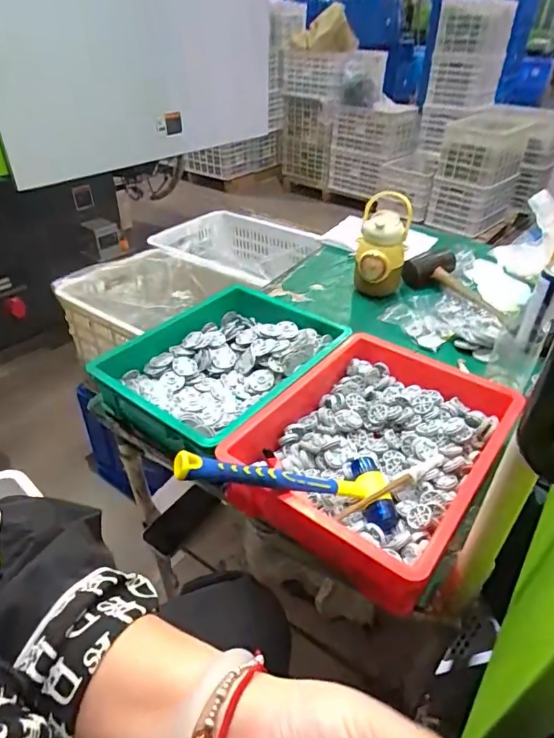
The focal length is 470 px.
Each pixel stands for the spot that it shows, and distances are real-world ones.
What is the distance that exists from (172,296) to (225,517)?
0.734m

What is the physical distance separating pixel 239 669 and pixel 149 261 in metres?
1.251

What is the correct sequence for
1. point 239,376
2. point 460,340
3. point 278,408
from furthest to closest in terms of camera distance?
point 460,340 > point 239,376 > point 278,408

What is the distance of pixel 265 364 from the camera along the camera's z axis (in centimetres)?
76.5

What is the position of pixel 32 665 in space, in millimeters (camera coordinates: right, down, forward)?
(-129, 156, 246)

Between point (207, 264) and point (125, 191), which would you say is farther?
point (125, 191)

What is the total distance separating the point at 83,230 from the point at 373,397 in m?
1.952

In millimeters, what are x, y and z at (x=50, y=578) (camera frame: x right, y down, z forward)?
(-129, 119, 266)

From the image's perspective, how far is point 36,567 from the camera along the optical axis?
0.877 feet

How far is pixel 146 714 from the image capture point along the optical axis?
22.6 cm

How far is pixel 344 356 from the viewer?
73.4cm

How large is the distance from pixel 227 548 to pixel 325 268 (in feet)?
2.185

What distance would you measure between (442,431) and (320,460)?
176 millimetres

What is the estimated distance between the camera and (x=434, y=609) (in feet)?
1.622

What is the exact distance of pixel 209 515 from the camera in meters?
0.887

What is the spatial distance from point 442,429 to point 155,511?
0.549 m

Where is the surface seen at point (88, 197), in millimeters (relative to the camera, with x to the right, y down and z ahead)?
(-998, -909, 2474)

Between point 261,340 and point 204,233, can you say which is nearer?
point 261,340

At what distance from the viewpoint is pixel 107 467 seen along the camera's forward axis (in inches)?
64.70

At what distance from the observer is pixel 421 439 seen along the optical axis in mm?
630

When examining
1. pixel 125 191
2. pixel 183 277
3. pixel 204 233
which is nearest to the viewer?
pixel 183 277

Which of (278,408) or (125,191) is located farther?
(125,191)

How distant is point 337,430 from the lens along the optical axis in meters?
0.665
